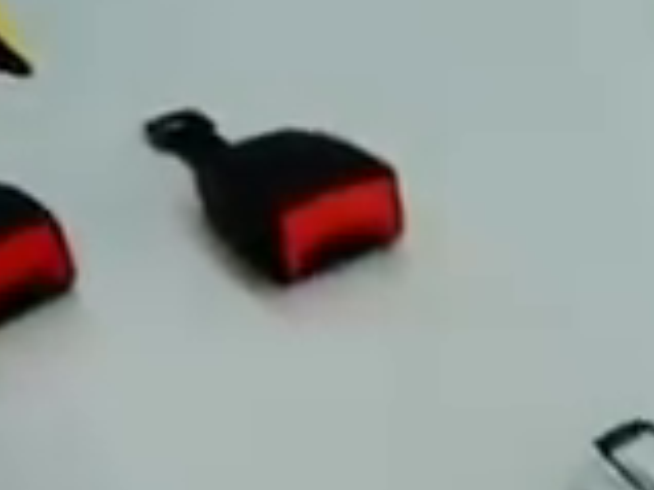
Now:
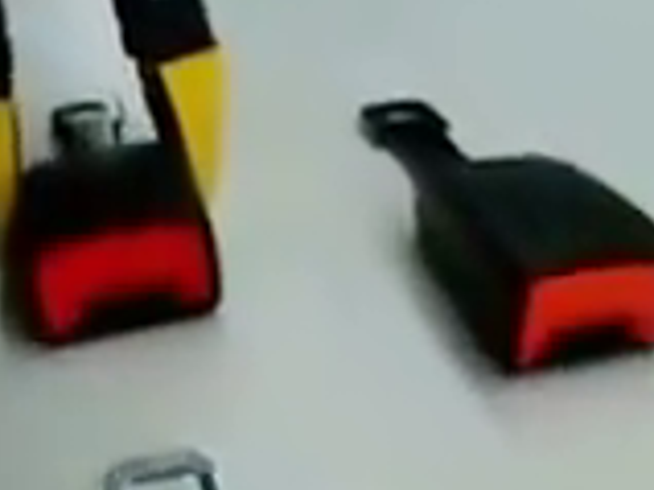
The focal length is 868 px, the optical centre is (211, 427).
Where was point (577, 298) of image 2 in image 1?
[318, 219]
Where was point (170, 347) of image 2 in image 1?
[44, 322]
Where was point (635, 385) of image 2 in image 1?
[385, 271]
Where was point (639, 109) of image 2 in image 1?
[371, 75]
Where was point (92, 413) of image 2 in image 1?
out of view
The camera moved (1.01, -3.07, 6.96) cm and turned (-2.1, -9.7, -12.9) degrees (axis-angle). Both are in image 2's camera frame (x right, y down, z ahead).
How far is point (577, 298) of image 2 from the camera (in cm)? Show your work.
Same point in image 1: (318, 219)
Lens distortion: too large to triangulate
Depth by eye ≈ 17.7 cm
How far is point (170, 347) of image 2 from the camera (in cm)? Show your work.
Same point in image 1: (44, 322)
Lens distortion: small
Corrected for the turn = (44, 322) rotated by (2.1, 9.7, 12.9) degrees = (222, 274)
Shift in y = 274 - 347 = -73 px
Pixels from centre = 274 - 427 = -153 px
Depth = (focal length · move down - pixels from centre · move ahead) / shift = (868 · (-3.07) - (-153) · 6.96) / (-73) = (-2664.76 - (-1064.88)) / (-73) = -1599.88 / (-73) = 21.9 cm
